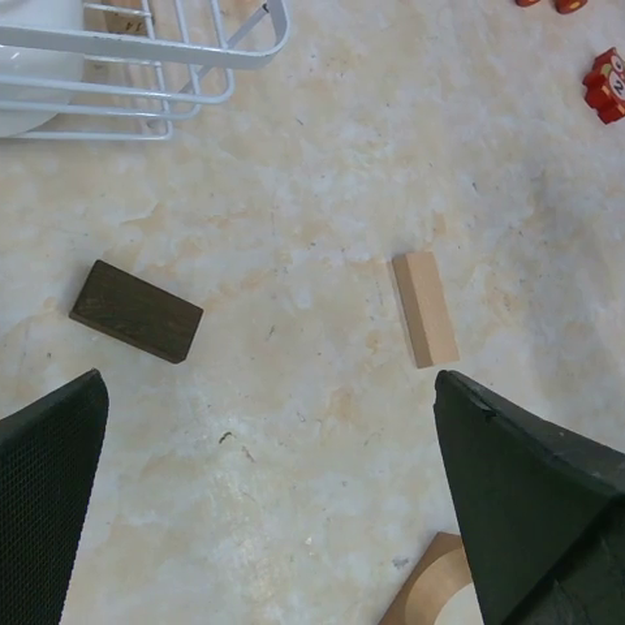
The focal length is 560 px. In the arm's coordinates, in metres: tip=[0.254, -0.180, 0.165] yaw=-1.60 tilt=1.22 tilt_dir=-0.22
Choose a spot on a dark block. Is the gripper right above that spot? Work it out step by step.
Dark block: pixel (136, 310)
Where the gripper would land: (134, 433)
Offset right in the image ≈ -0.007 m
Offset up in the image ≈ 0.058 m
Image right, in the arm's axes = (cos(yaw), sin(yaw)) = (cos(-1.60), sin(-1.60)) = (-0.029, -1.000)
Image up, in the arm's axes = (-sin(yaw), cos(yaw)) = (1.000, -0.029)
Move = offset right × image right + offset up × image up = -0.007 × (-0.029, -1.000) + 0.058 × (1.000, -0.029) = (0.058, 0.005) m
Target = tip + move = (0.254, -0.180) + (0.058, 0.005) = (0.312, -0.175) m
Length of the move = √(0.058² + 0.005²) = 0.058 m
Lined up (within 0.02 m)? 0.058 ≥ 0.02, so no
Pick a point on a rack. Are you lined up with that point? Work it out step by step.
Rack: pixel (206, 60)
Where the gripper would land: (134, 433)
Offset right in the image ≈ -0.007 m (measured parallel to the ground, though from here the point appears right of the landing spot)
Offset up in the image ≈ 0.137 m
Image right, in the arm's axes = (cos(yaw), sin(yaw)) = (cos(-1.60), sin(-1.60)) = (-0.029, -1.000)
Image up, in the arm's axes = (-sin(yaw), cos(yaw)) = (1.000, -0.029)
Move = offset right × image right + offset up × image up = -0.007 × (-0.029, -1.000) + 0.137 × (1.000, -0.029) = (0.137, 0.003) m
Target = tip + move = (0.254, -0.180) + (0.137, 0.003) = (0.391, -0.177) m
Length of the move = √(0.137² + 0.003²) = 0.137 m
Lined up (within 0.02 m)? 0.137 ≥ 0.02, so no
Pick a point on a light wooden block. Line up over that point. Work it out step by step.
Light wooden block: pixel (425, 307)
Where the gripper would land: (134, 433)
Offset right in the image ≈ 0.179 m
Offset up in the image ≈ 0.085 m
Image right, in the arm's axes = (cos(yaw), sin(yaw)) = (cos(-1.60), sin(-1.60)) = (-0.029, -1.000)
Image up, in the arm's axes = (-sin(yaw), cos(yaw)) = (1.000, -0.029)
Move = offset right × image right + offset up × image up = 0.179 × (-0.029, -1.000) + 0.085 × (1.000, -0.029) = (0.080, -0.181) m
Target = tip + move = (0.254, -0.180) + (0.080, -0.181) = (0.334, -0.361) m
Length of the move = √(0.080² + (-0.181)²) = 0.198 m
Lined up before the move (within 0.02 m)? 0.198 ≥ 0.02, so no
